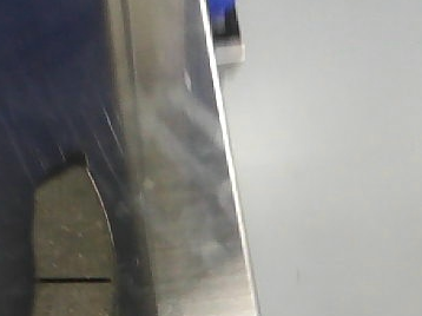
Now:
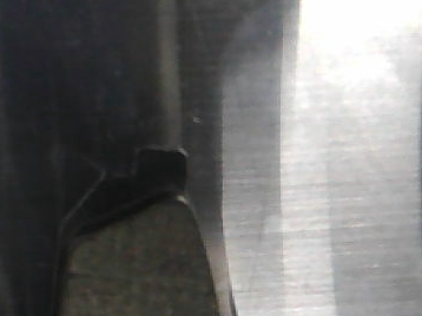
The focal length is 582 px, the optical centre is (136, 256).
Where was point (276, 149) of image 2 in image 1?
[147, 150]
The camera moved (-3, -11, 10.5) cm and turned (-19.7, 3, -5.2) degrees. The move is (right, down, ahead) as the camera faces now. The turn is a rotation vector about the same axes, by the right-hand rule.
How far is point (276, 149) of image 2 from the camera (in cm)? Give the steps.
Same point in image 1: (147, 150)
Lens distortion: small
Without the rotation = (147, 150) rotated by (19.7, -3, 5.2) degrees = (137, -80)
Disparity in y = -80 - 149 = -229 px
Pixels from centre = -80 - 256 = -336 px
Depth = (focal length * move down - pixels from centre * move ahead) / disparity = (582 * (-11) - (-336) * 10.5) / (-229) = (-6402 - (-3528)) / (-229) = -2874 / (-229) = 12.6 cm
